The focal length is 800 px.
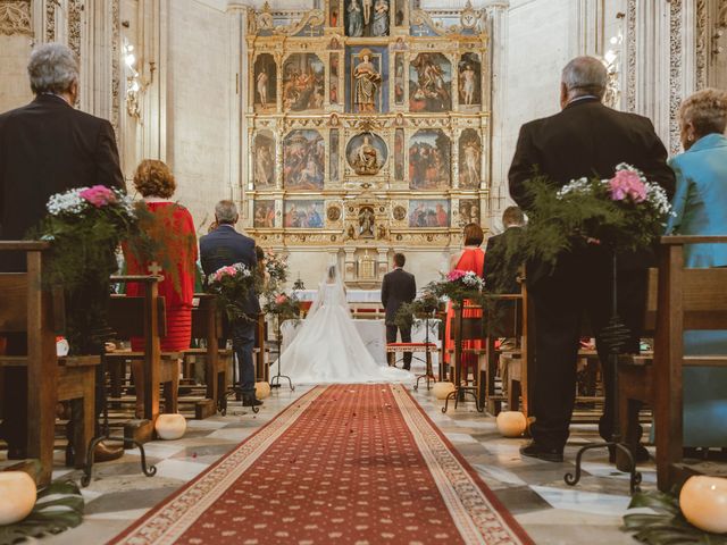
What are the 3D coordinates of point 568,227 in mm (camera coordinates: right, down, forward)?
(890, -195, 3461)

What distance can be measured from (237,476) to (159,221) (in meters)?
1.27

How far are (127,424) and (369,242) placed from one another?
14.2 metres

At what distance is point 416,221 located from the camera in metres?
18.9

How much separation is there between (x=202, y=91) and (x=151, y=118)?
202 cm

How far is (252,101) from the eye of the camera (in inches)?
752

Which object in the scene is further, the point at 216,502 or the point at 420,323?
the point at 420,323

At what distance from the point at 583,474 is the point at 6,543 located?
8.30ft

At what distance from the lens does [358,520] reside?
279 cm

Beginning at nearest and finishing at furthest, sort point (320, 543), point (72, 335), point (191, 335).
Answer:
1. point (320, 543)
2. point (72, 335)
3. point (191, 335)

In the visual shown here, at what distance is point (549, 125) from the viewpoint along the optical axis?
411cm

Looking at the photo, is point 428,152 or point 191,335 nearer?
point 191,335

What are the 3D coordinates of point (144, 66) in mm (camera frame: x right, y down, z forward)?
(-4831, -4555, 17625)

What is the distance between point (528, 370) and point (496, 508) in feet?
7.71

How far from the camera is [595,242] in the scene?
3.64 metres

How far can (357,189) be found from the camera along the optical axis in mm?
18781

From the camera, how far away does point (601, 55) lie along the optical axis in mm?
16422

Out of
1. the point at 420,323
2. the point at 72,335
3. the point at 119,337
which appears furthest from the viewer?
the point at 420,323

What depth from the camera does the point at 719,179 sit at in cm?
400

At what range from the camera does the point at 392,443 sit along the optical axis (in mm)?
4762

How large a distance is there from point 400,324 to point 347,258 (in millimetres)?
9747

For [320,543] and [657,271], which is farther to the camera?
[657,271]

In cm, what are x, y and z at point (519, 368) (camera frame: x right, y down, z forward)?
(108, 66, 552)
